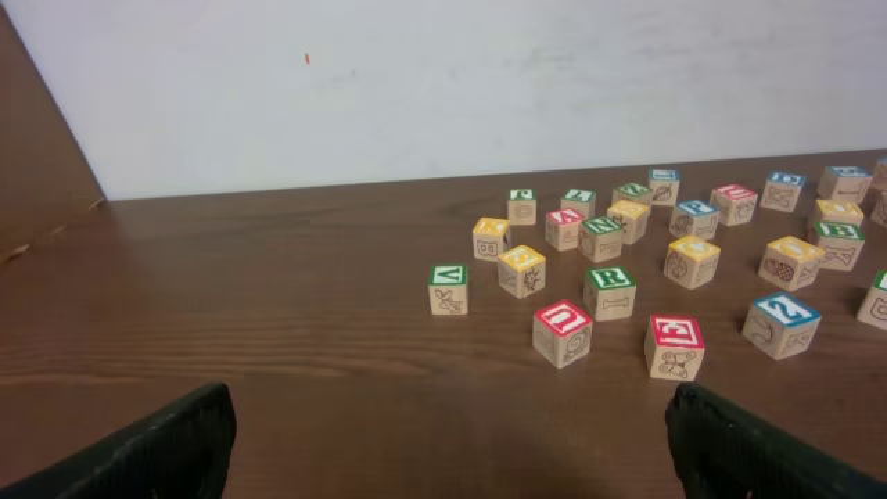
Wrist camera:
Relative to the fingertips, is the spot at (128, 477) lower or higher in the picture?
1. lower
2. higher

1. lower

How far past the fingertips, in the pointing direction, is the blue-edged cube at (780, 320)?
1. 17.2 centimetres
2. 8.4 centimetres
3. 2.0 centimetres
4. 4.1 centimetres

1. 17.2 centimetres

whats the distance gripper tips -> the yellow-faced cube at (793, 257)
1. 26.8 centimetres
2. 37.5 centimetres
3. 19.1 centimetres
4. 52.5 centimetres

2. 37.5 centimetres

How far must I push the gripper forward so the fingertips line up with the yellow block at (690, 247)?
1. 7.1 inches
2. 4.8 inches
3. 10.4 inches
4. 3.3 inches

3. 10.4 inches

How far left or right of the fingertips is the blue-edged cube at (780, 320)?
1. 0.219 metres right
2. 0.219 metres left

1. 0.219 metres right

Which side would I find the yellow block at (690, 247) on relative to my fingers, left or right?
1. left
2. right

2. right

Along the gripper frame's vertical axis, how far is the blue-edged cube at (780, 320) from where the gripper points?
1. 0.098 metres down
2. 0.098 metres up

1. 0.098 metres down

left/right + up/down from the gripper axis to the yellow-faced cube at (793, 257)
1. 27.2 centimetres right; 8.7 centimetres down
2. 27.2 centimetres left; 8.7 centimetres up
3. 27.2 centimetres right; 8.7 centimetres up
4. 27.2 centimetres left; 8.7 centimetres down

1. 27.2 centimetres right; 8.7 centimetres down

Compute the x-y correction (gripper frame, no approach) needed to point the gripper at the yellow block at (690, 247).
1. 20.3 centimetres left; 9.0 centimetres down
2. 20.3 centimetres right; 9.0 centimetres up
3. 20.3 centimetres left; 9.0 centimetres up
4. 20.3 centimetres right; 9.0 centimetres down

4. 20.3 centimetres right; 9.0 centimetres down

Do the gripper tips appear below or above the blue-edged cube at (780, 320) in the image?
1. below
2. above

1. below

